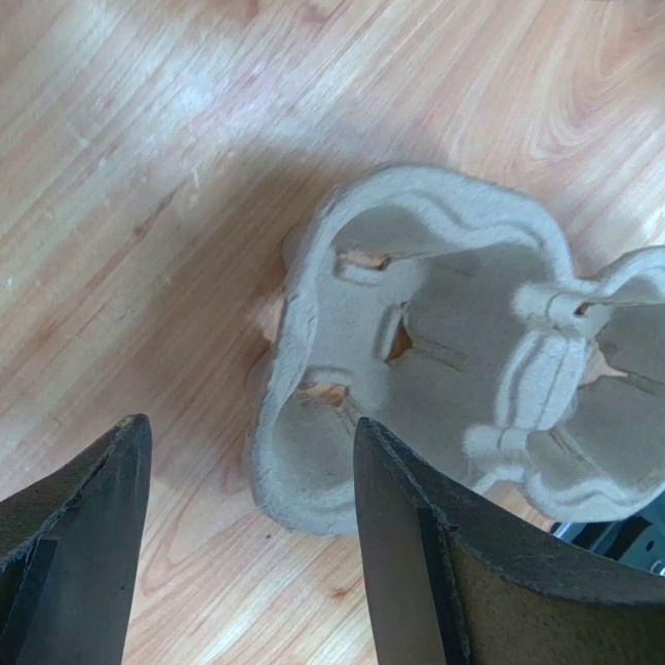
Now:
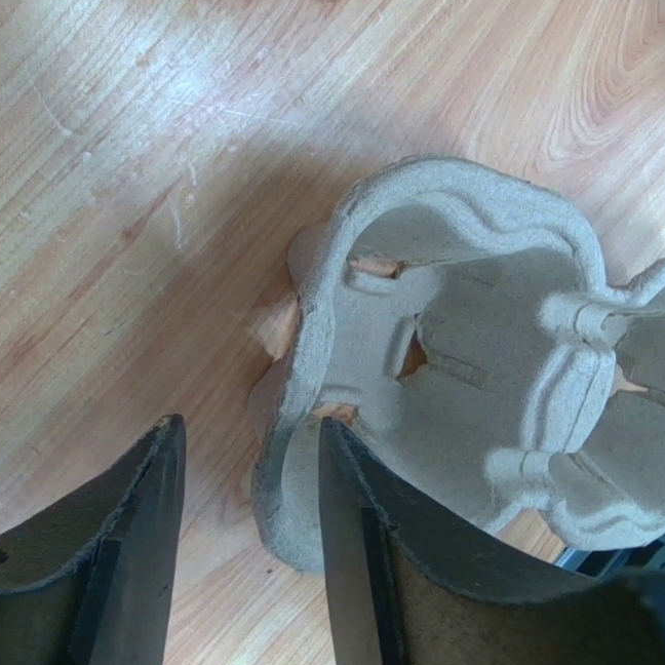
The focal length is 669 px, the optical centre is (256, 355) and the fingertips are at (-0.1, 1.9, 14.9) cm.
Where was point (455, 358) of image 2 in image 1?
[437, 343]
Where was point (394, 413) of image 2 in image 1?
[383, 393]
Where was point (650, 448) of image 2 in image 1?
[629, 430]
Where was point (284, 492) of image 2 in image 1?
[274, 458]
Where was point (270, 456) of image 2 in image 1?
[259, 426]
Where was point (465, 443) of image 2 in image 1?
[446, 421]
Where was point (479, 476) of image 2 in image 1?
[458, 451]
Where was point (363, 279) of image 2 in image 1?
[352, 271]
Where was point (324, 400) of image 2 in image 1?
[316, 380]
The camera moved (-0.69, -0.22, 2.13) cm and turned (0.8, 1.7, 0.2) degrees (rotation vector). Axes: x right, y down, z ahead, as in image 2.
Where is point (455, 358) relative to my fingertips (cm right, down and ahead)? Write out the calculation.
In image 1: (437, 343)
Lens distortion: small
Without the rotation = (437, 343) rotated by (-0.8, -1.7, -0.2) degrees = (416, 352)
Parallax in x = 416 - 455 = -39 px
Pixels from centre = 416 - 256 = 160 px
Depth = (focal length * move right - pixels from centre * move ahead) / parallax = (669 * (-0.69) - 160 * 2.13) / (-39) = (-461.61 - 340.8) / (-39) = -802.41 / (-39) = 20.6 cm
Right of the camera = (x - centre x) * depth / focal length = (455 - 256) * 20.6 / 669 = 6.1 cm
Down from the camera = (y - centre y) * depth / focal length = (358 - 355) * 20.6 / 669 = 0.1 cm
From the fingertips = (right, down, depth) - fingertips = (6.1, 0.1, 20.6) - (-0.1, 1.9, 14.9) = (6.2, -1.8, 5.7) cm
Between the fingers? no
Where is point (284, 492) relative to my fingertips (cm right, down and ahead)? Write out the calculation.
In image 1: (274, 458)
Lens distortion: small
Without the rotation = (274, 458) rotated by (-0.8, -1.7, -0.2) degrees = (255, 468)
Parallax in x = 255 - 284 = -29 px
Pixels from centre = 255 - 256 = -1 px
Depth = (focal length * move right - pixels from centre * move ahead) / parallax = (669 * (-0.69) - (-1) * 2.13) / (-29) = (-461.61 - (-2.13)) / (-29) = -459.48 / (-29) = 15.8 cm
Right of the camera = (x - centre x) * depth / focal length = (284 - 256) * 15.8 / 669 = 0.7 cm
Down from the camera = (y - centre y) * depth / focal length = (492 - 355) * 15.8 / 669 = 3.2 cm
From the fingertips = (right, down, depth) - fingertips = (0.7, 3.2, 15.8) - (-0.1, 1.9, 14.9) = (0.8, 1.3, 0.9) cm
Between the fingers? maybe
